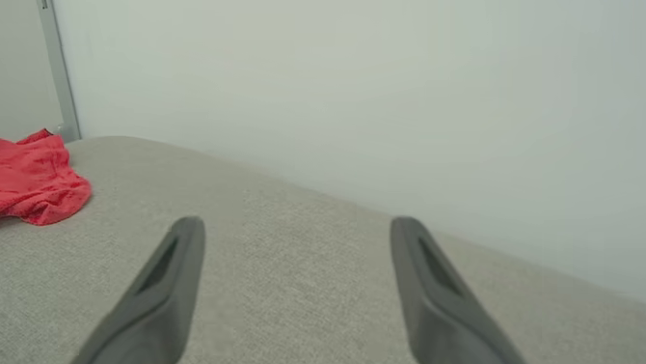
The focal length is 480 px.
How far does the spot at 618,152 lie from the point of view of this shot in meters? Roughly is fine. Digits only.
0.50
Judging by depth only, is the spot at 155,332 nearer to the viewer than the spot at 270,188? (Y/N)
Y
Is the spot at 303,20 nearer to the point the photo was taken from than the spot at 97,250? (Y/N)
N
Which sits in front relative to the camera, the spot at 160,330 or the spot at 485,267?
spot at 160,330
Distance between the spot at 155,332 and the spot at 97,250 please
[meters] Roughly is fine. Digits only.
0.35
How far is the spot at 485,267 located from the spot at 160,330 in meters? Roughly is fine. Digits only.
0.37
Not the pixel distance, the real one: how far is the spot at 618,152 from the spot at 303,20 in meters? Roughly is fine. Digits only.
0.40
